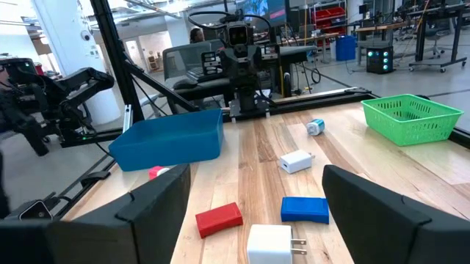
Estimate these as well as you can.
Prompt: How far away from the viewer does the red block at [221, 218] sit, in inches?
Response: 13.0

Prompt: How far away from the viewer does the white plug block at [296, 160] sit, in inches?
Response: 16.9

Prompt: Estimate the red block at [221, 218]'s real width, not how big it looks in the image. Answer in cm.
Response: 3.2

